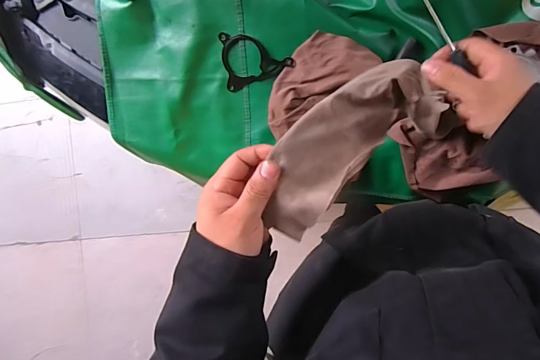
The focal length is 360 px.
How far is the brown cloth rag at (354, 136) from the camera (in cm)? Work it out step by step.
Opposite edges: (264, 223), (443, 95)
Physical span ≈ 22.7 cm
Apparent span = √((443 - 264)² + (223 - 95)²) = 220 px
Depth = focal length × physical span / apparent span = 360 × 22.7 / 220 = 37.1 cm
